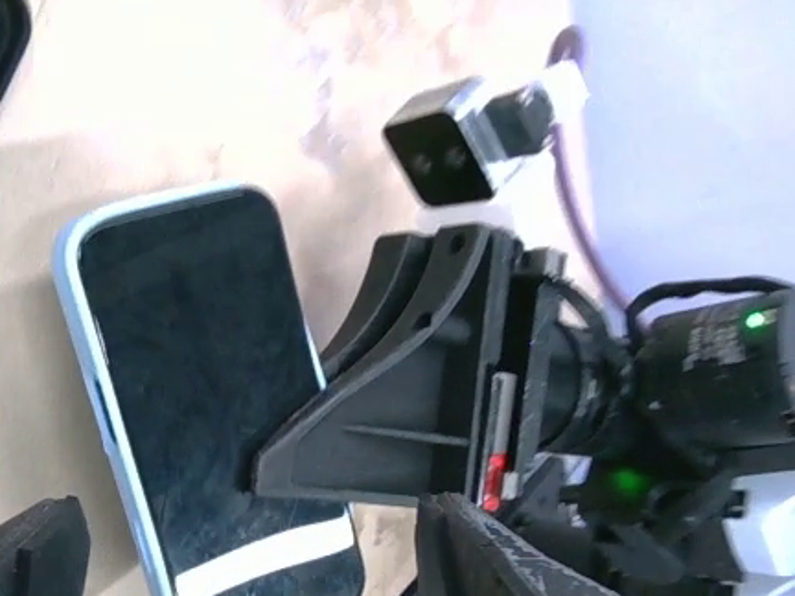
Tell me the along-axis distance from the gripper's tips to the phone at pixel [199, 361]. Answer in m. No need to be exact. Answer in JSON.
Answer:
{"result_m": 0.08}
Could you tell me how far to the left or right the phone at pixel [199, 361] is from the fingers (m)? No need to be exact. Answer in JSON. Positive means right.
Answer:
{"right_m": -0.02}
